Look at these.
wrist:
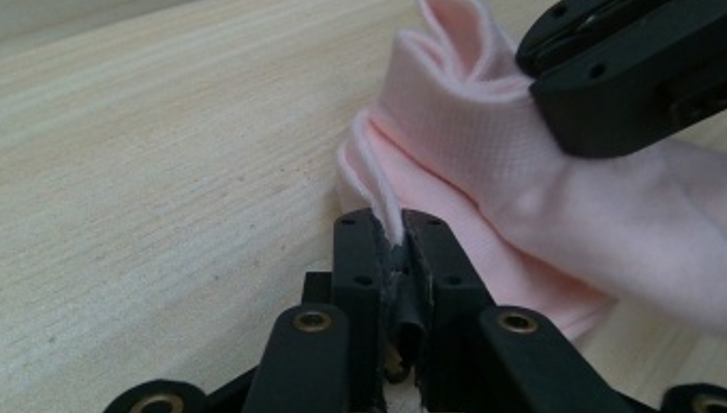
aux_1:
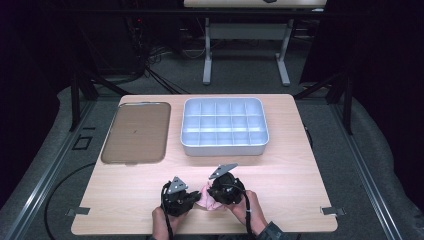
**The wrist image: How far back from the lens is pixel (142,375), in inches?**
3.5 in

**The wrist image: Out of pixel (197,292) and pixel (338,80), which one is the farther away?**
pixel (338,80)

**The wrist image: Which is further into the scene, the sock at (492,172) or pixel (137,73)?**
pixel (137,73)

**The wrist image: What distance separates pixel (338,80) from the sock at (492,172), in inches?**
2.7 in

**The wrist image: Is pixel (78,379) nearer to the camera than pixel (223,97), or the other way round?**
pixel (78,379)

